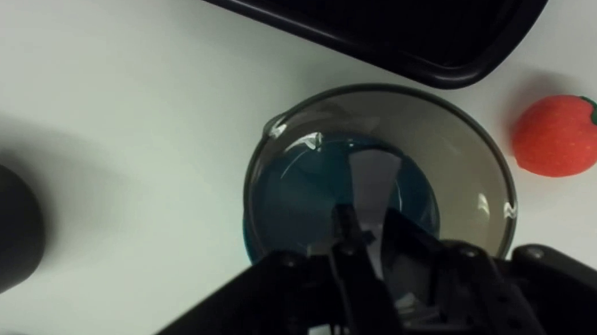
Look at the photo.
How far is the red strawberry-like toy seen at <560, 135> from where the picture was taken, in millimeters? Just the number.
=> 260
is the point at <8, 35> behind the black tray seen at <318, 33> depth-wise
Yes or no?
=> Yes.
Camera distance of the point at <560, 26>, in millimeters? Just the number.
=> 288
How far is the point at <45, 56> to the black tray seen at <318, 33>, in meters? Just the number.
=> 0.216
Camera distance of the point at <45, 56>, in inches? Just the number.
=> 12.8
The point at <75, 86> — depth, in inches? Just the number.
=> 12.9
